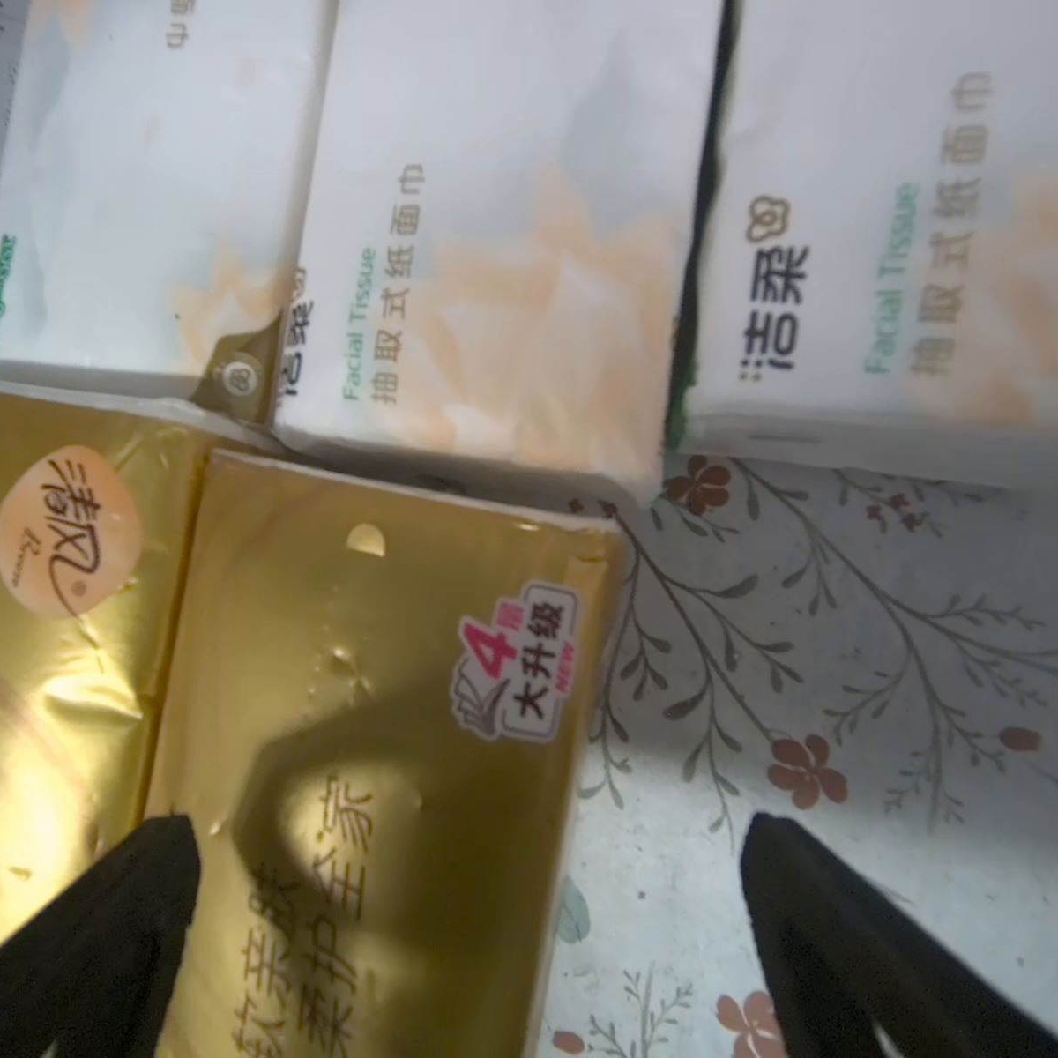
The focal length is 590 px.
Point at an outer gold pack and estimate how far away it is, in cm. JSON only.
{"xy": [396, 622], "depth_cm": 10.4}
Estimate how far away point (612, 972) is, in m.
0.165
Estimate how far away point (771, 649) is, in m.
0.158
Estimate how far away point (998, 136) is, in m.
0.099
